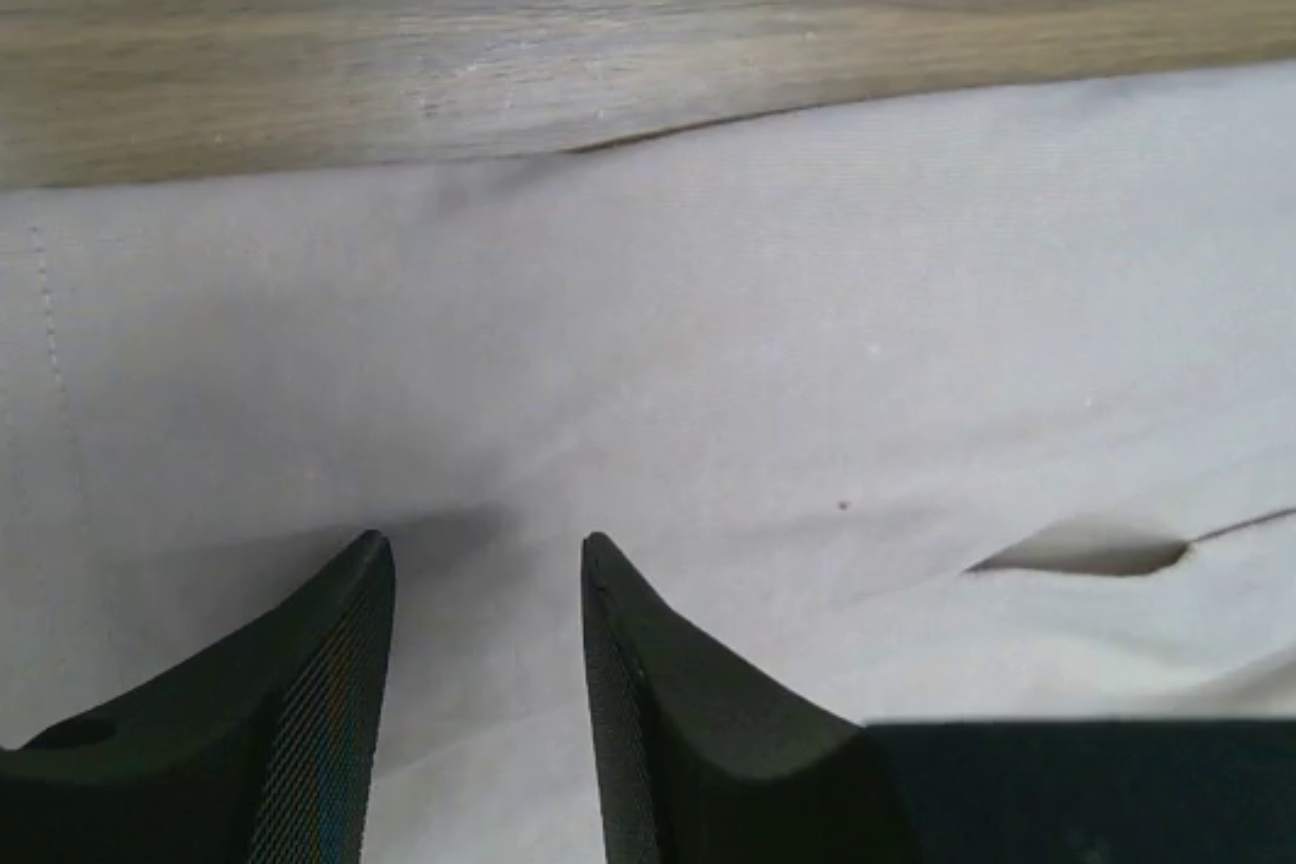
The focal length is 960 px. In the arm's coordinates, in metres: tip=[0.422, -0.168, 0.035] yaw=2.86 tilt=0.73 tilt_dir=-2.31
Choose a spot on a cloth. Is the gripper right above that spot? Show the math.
Cloth: pixel (892, 367)
Going straight down, the gripper lands at: (454, 527)
Error right in the picture ≈ 0.091 m
Error up in the picture ≈ 0.022 m
Picture right, in the arm's axes = (cos(yaw), sin(yaw)) = (cos(2.86), sin(2.86)) = (-0.961, 0.278)
Picture up, in the arm's axes = (-sin(yaw), cos(yaw)) = (-0.278, -0.961)
Move = error right × picture right + error up × picture up = 0.091 × (-0.961, 0.278) + 0.022 × (-0.278, -0.961) = (-0.094, 0.004) m
Target = tip + move = (0.422, -0.168) + (-0.094, 0.004) = (0.328, -0.164) m
Distance to move = √((-0.094)² + 0.004²) = 0.094 m
Lined up (within 0.02 m)? 0.094 ≥ 0.02, so no
